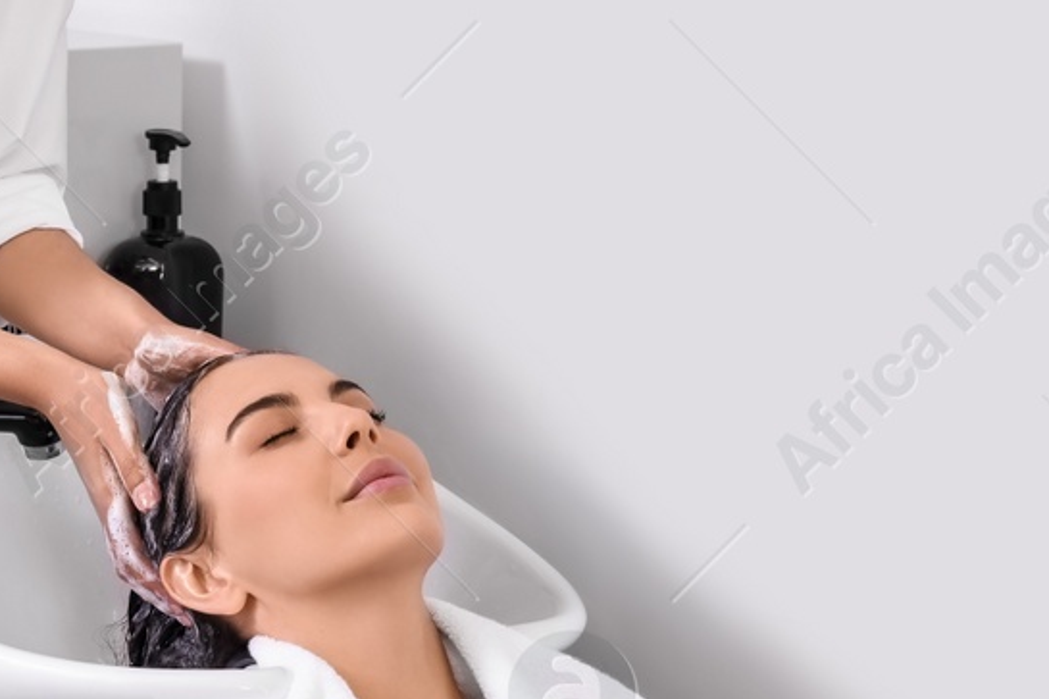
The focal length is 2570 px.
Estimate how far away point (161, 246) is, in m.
2.244
